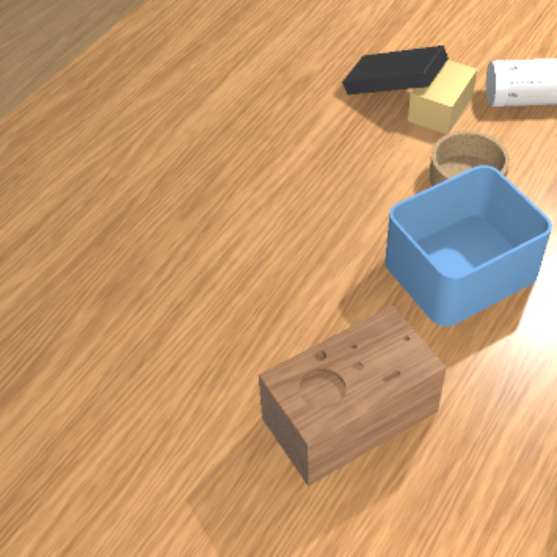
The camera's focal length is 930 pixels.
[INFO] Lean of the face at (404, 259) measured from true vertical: 0 degrees
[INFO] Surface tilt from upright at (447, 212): 0 degrees
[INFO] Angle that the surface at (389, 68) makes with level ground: 27 degrees
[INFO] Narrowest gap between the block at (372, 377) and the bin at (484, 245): 6cm
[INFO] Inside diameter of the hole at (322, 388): 4cm
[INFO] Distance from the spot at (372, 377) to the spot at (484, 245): 25cm
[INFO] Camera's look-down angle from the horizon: 51 degrees
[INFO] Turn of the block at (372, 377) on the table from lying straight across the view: 31 degrees
